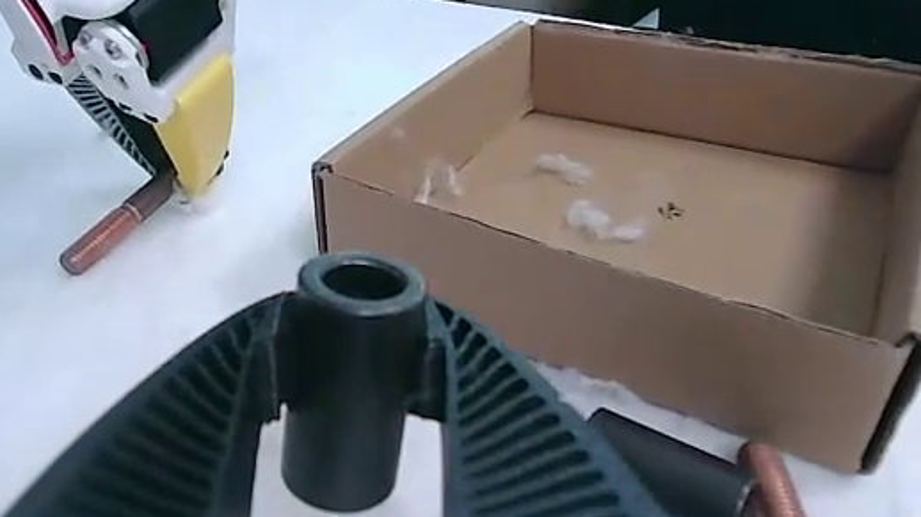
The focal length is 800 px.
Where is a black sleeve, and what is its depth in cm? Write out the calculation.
Location: (352, 377)
Edge pixels: (352, 254), (352, 512)
Size in pixels = 512 - 254 = 258 px
Actual size ≈ 4.2 cm
Depth = focal length * actual size / size in pixels = 800 * 4.2 / 258 = 13.0 cm
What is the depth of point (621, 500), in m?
0.088
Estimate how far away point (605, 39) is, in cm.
33.8
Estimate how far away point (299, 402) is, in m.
0.128
